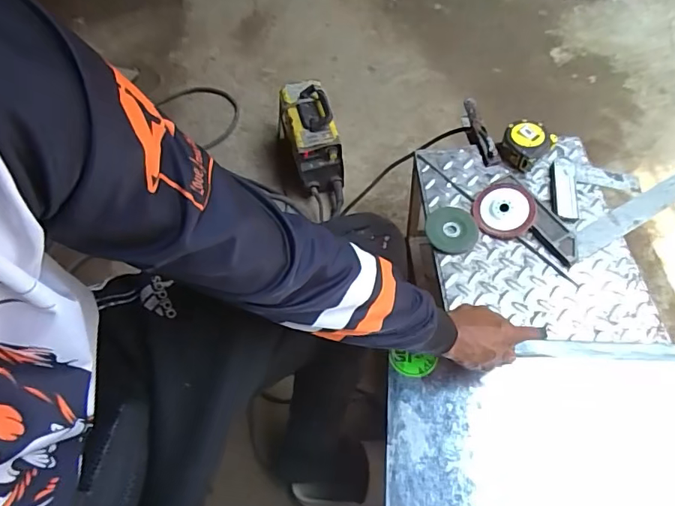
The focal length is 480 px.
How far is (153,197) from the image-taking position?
0.273 metres

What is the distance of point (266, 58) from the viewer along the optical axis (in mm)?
1449

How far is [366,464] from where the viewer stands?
846 mm

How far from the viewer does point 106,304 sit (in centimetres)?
48.1

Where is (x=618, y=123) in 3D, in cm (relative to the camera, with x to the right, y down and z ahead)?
(75.9, -35.0, 127.7)

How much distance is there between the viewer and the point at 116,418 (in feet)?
1.357

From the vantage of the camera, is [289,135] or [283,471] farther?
[289,135]

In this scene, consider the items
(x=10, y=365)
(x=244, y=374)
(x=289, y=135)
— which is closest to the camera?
(x=10, y=365)

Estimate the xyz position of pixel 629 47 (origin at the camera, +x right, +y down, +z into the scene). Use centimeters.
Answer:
(86.7, -60.9, 139.7)

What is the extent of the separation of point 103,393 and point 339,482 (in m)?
0.546

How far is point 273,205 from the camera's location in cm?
37.9

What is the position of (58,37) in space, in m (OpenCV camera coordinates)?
(-0.123, -0.095, 0.211)

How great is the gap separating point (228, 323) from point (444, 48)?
1253 mm

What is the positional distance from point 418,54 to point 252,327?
1.210 meters

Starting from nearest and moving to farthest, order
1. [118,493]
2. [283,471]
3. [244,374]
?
[118,493] → [244,374] → [283,471]

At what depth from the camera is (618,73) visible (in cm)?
135.6

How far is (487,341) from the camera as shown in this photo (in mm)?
601

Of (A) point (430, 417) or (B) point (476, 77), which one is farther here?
(B) point (476, 77)

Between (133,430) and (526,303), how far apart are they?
549 millimetres

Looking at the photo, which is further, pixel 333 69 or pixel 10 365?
pixel 333 69

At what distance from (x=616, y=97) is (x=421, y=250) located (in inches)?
28.76

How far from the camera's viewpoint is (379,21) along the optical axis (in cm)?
149.0

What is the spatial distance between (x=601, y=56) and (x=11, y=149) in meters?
1.594
